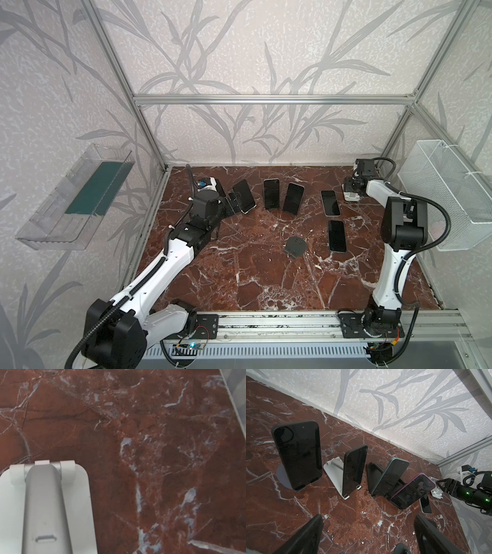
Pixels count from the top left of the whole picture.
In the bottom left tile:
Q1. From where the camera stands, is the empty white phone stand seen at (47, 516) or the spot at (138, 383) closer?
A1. empty white phone stand seen at (47, 516)

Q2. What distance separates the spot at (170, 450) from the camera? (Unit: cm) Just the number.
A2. 19.5

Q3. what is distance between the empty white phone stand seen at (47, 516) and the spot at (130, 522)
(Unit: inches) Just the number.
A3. 3.3

